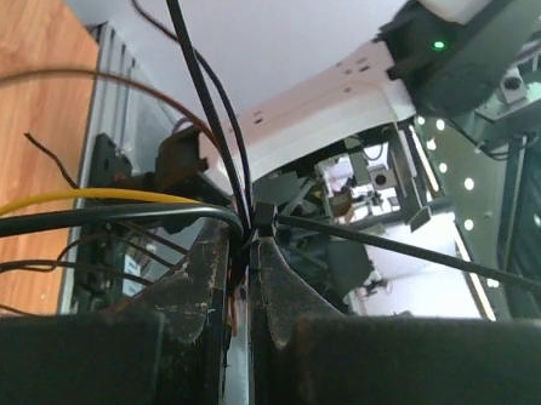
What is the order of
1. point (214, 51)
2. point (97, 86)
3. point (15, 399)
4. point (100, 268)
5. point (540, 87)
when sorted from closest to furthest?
point (15, 399) < point (100, 268) < point (97, 86) < point (214, 51) < point (540, 87)

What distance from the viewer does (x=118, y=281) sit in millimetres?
500

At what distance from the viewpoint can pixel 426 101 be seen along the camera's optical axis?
0.384 m

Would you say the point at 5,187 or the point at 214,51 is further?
the point at 214,51

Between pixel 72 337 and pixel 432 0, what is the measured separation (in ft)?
1.176

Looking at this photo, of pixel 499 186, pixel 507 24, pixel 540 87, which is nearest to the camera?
pixel 507 24

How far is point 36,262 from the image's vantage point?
0.384 meters

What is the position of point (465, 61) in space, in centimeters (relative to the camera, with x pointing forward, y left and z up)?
(35.5, -14.5, 10.6)

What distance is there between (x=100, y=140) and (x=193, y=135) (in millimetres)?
154

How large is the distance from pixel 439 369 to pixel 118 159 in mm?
579

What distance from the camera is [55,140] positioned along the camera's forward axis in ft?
1.520

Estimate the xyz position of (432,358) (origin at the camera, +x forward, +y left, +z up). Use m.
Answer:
(0.033, -0.011, -0.010)

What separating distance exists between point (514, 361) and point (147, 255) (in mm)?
569

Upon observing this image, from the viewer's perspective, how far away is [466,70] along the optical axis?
36.3cm

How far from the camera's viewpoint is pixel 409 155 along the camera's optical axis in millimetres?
801

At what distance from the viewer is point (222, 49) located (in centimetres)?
73.8

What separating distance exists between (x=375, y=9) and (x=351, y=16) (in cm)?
3.8

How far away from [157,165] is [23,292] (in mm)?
170

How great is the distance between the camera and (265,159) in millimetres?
452

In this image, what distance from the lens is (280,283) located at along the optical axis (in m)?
0.095

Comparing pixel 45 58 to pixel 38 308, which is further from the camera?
pixel 45 58

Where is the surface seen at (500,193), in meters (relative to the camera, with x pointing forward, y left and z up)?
(4.900, -2.304, 0.099)

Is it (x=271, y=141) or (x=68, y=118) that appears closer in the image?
(x=271, y=141)
